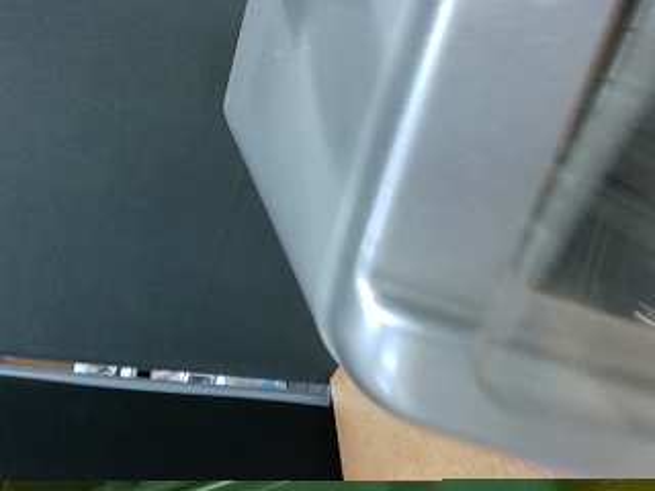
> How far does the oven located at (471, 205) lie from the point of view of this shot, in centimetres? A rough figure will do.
Estimated at 9 cm.
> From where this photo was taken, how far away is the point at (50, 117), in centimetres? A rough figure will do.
It's 49 cm away.
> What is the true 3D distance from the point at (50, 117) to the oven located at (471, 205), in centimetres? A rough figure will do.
47 cm
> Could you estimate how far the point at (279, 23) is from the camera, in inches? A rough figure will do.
Roughly 7 in from the viewpoint.
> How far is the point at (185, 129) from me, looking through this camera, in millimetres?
The camera is 516 mm from the point at (185, 129).
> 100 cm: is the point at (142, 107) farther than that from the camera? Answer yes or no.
no
